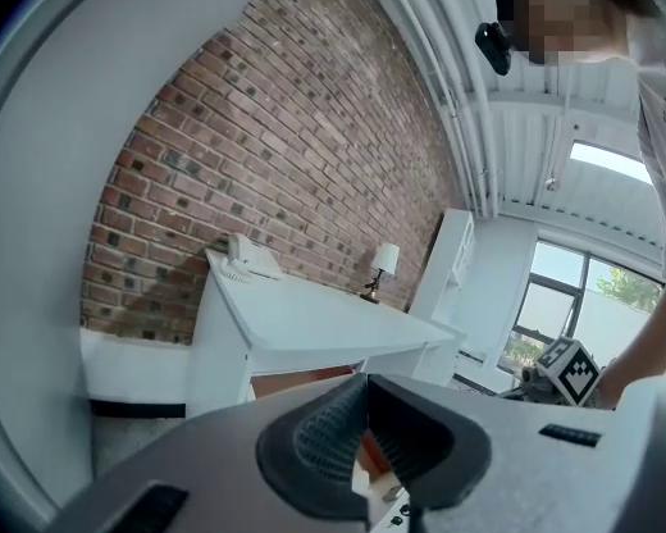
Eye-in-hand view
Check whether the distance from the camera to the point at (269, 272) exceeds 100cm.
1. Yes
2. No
2
